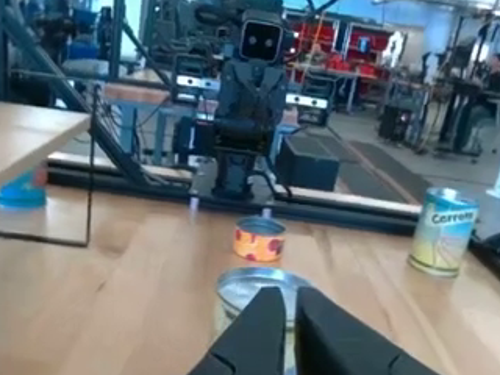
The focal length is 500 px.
the small can near 449,213 width across: 6.6 centimetres
more distant of the blue-sided can near 244,280 / the small can near 449,213: the small can
the small can near 449,213 tip-to-tip length: 11.0 centimetres
